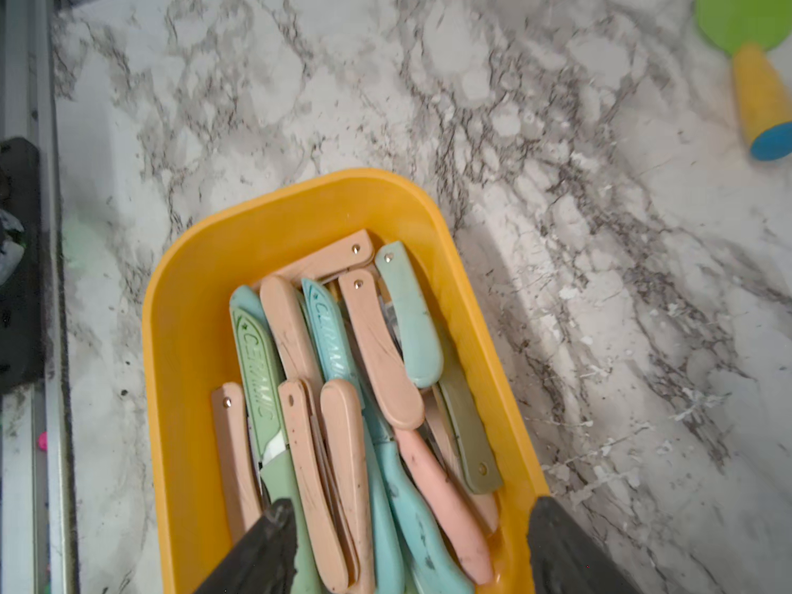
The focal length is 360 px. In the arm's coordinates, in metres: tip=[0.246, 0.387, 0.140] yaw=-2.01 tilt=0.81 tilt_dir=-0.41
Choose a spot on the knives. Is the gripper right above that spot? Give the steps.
Knives: pixel (376, 354)
Spot straight below the gripper: (413, 488)
Offset right in the picture ≈ -0.020 m
Offset up in the picture ≈ 0.067 m
Picture right, in the arm's axes = (cos(yaw), sin(yaw)) = (cos(-2.01), sin(-2.01)) = (-0.425, -0.905)
Picture up, in the arm's axes = (-sin(yaw), cos(yaw)) = (0.905, -0.425)
Move = offset right × picture right + offset up × picture up = -0.020 × (-0.425, -0.905) + 0.067 × (0.905, -0.425) = (0.069, -0.010) m
New position = tip + move = (0.246, 0.387) + (0.069, -0.010) = (0.315, 0.377) m
Length of the move = √(0.069² + (-0.010)²) = 0.070 m
Lined up (within 0.02 m)? 0.070 ≥ 0.02, so no
